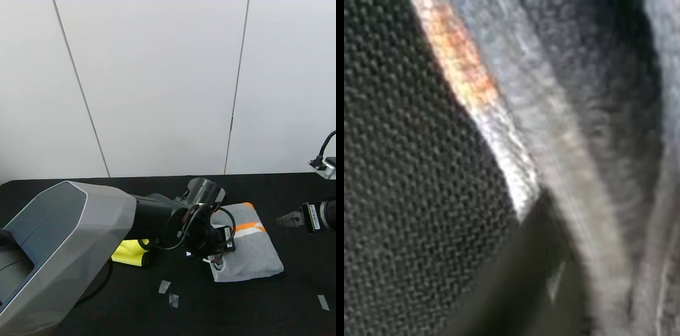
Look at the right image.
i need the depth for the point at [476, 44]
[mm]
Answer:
Somewhere near 94 millimetres.
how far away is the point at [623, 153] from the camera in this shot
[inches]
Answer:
About 3.7 inches.
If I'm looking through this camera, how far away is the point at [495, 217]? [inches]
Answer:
The camera is 4.7 inches from the point at [495, 217].
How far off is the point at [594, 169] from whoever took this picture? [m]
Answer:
0.093 metres, roughly.
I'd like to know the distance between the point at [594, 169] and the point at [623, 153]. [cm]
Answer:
Looks like 0.5 centimetres.
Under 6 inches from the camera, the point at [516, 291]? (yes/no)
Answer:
Yes.
